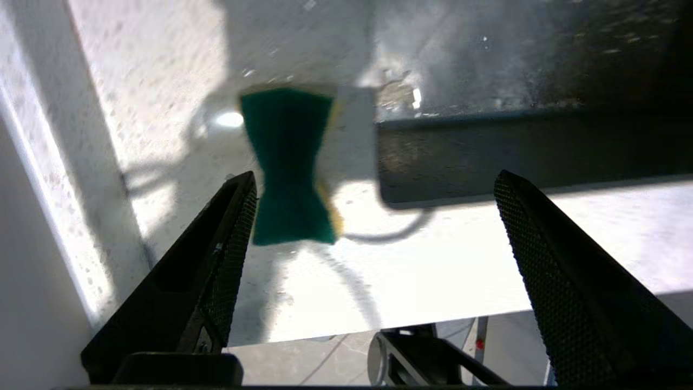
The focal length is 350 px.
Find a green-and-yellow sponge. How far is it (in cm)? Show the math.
Location: (285, 111)
Edges: (286, 87), (291, 241)
Apparent size = sqrt((291 - 286)^2 + (241 - 87)^2) = 154 px
True size ≈ 9.8 cm
Distance = focal length * true size / apparent size = 350 * 9.8 / 154 = 22.3 cm
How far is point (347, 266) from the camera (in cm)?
25.1
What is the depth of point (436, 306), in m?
0.27
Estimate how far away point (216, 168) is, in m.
0.22
